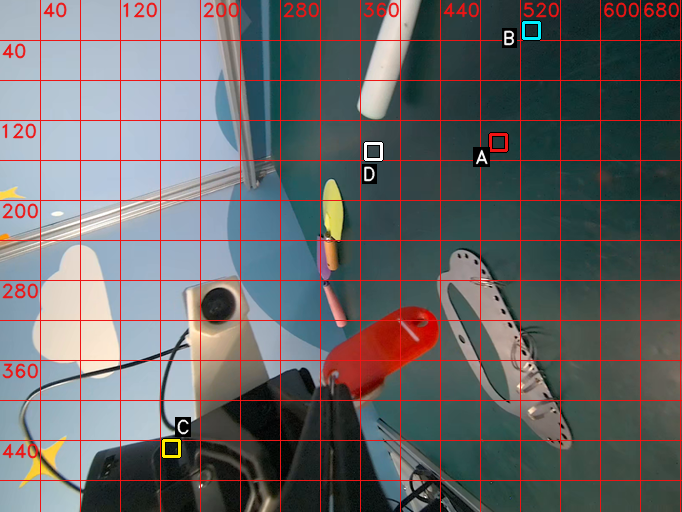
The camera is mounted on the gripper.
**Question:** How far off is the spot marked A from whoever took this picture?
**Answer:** about 7.0 inches

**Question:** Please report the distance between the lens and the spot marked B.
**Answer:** about 5.4 inches

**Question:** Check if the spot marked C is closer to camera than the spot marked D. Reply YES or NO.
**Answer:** YES

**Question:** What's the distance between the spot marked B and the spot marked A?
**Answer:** about 2.1 inches

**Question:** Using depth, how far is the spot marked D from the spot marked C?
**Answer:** about 11.2 inches

